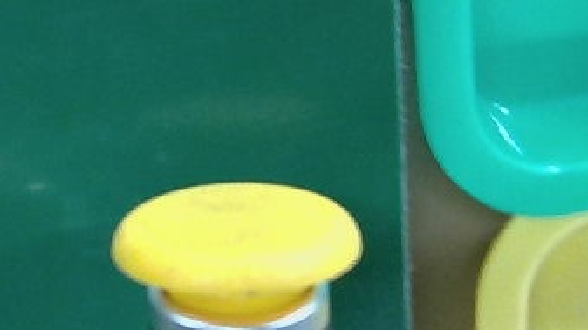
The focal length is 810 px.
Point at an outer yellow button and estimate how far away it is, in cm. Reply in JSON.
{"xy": [238, 254], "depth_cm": 13.7}
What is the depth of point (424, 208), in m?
0.245
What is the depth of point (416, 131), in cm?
23.5
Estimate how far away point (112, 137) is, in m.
0.161
